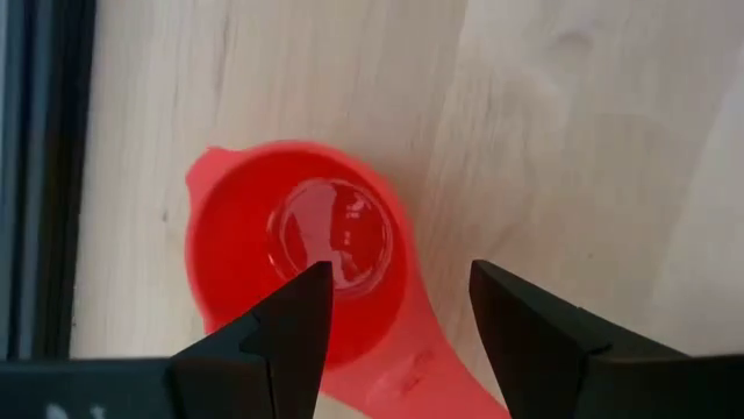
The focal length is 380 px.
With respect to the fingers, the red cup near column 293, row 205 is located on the left.
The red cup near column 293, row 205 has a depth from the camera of 6 inches.
